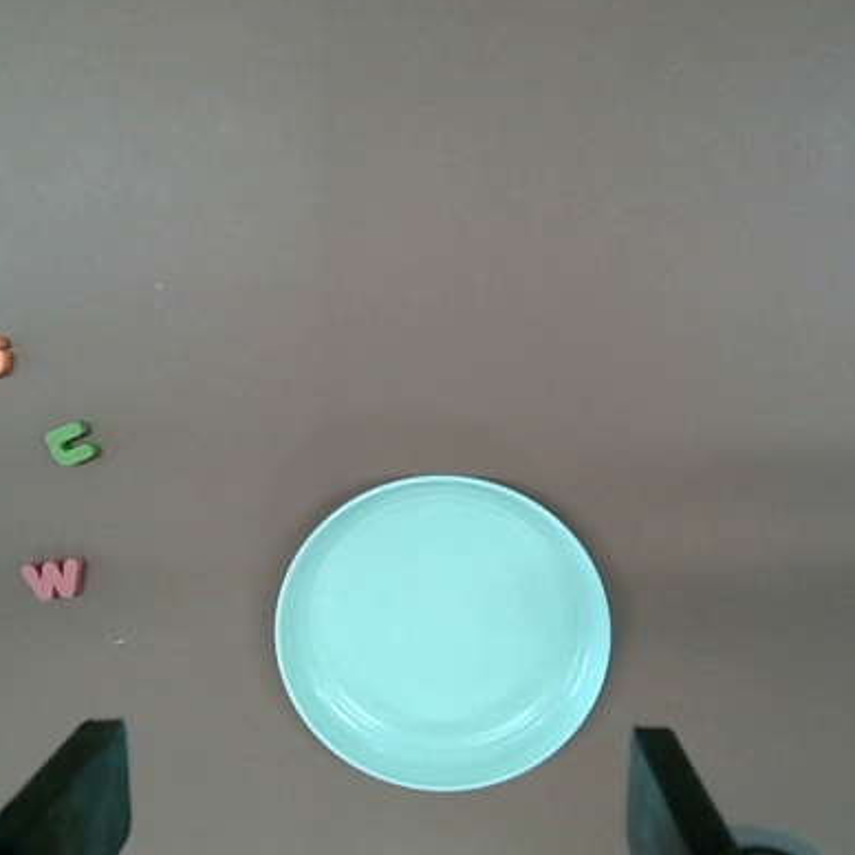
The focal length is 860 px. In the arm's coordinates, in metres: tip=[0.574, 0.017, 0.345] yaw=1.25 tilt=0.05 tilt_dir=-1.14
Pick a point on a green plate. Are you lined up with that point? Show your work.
Green plate: pixel (441, 631)
Going straight down, the gripper lands at: (439, 448)
Error right in the image ≈ 0.001 m
Error up in the image ≈ -0.113 m
Image right, in the arm's axes = (cos(yaw), sin(yaw)) = (cos(1.25), sin(1.25)) = (0.315, 0.949)
Image up, in the arm's axes = (-sin(yaw), cos(yaw)) = (-0.949, 0.315)
Move = error right · image right + error up · image up = 0.001 · (0.315, 0.949) + (-0.113) · (-0.949, 0.315) = (0.108, -0.035) m
New position = tip + move = (0.574, 0.017) + (0.108, -0.035) = (0.682, -0.018) m
Length of the move = √(0.108² + (-0.035)²) = 0.114 m
Lined up (within 0.02 m)? 0.114 ≥ 0.02, so no
